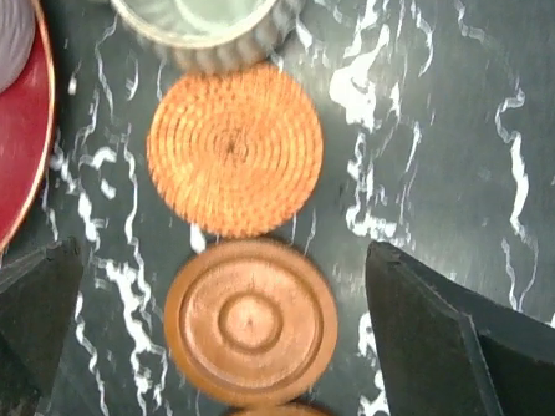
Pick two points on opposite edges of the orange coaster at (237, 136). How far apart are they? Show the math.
Real size ≈ 10.7 cm
Edge pixels: (148, 166), (322, 140)
Size in pixels = √((322 − 148)² + (166 − 140)²) = 176 px
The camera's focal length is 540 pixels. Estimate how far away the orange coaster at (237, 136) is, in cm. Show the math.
Depth = focal length × real size / size in pixels = 540 × 10.7 / 176 = 32.8 cm
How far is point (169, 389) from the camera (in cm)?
36.0
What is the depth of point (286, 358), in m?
0.340
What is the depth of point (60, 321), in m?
0.135
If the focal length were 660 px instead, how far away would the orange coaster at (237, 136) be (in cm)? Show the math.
Depth = focal length × real size / size in pixels = 660 × 10.7 / 176 = 40.1 cm
